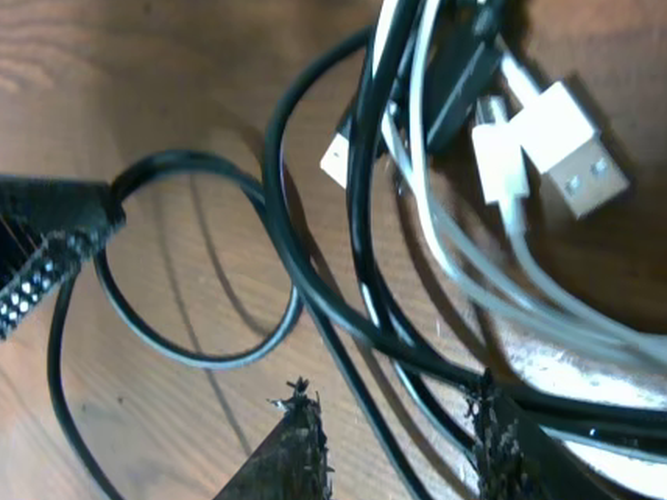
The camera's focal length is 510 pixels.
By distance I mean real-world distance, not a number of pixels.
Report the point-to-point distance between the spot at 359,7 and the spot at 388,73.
0.036m

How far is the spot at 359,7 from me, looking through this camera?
0.139m

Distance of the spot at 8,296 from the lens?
0.181m

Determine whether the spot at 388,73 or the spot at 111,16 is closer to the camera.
the spot at 388,73

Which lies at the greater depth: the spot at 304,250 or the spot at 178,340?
the spot at 178,340

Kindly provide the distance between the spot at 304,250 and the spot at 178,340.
0.106m

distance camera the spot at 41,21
0.304m

